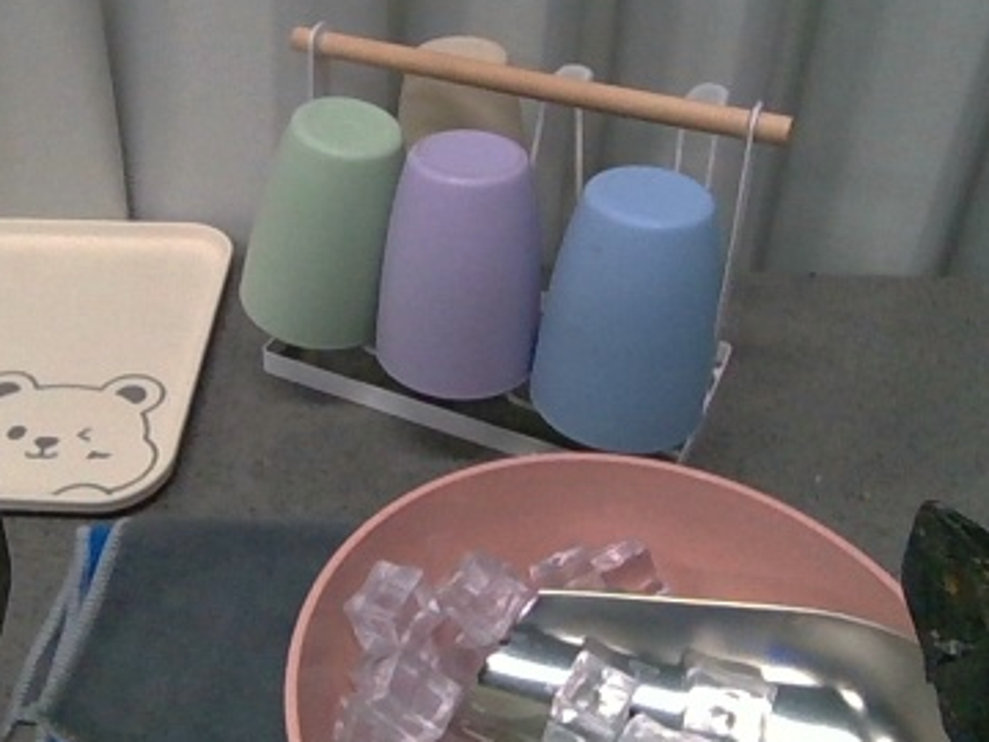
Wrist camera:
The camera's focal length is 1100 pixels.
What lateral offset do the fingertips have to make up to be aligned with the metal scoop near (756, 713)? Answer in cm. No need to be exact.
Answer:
right: 11 cm
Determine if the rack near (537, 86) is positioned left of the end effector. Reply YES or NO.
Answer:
NO
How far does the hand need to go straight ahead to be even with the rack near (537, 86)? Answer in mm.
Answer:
419 mm
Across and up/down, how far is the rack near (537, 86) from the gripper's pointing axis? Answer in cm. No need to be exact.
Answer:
right: 8 cm, down: 11 cm
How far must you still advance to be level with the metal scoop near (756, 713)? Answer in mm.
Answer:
133 mm
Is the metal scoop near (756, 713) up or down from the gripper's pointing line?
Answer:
down
